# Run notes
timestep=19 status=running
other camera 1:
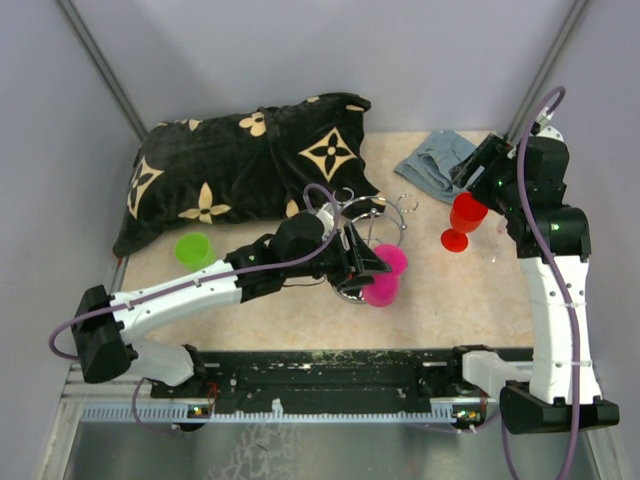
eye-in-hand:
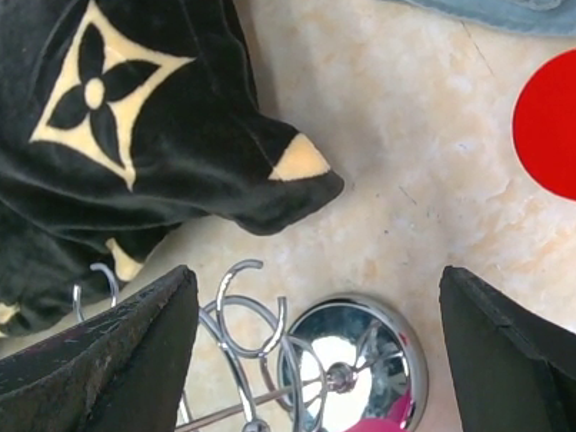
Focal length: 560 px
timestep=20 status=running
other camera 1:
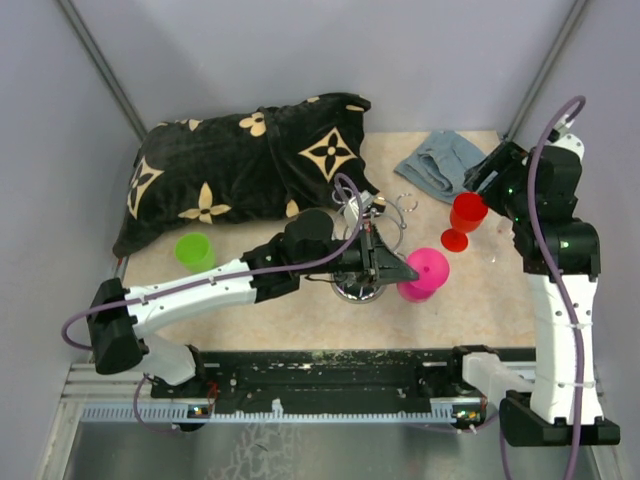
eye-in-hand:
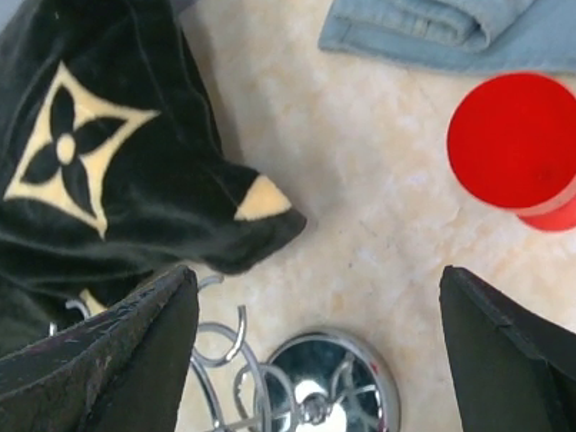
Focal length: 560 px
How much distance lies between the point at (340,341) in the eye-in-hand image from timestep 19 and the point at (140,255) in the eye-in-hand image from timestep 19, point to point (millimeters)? 208mm
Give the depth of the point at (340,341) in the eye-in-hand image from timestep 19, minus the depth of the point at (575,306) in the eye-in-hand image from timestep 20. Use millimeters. 75mm
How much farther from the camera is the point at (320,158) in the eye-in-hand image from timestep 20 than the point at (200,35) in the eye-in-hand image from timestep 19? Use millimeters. 100mm
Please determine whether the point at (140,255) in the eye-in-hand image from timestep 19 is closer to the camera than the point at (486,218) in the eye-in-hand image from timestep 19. No
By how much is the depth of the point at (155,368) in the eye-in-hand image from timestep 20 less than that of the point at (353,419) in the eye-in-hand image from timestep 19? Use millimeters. 382mm
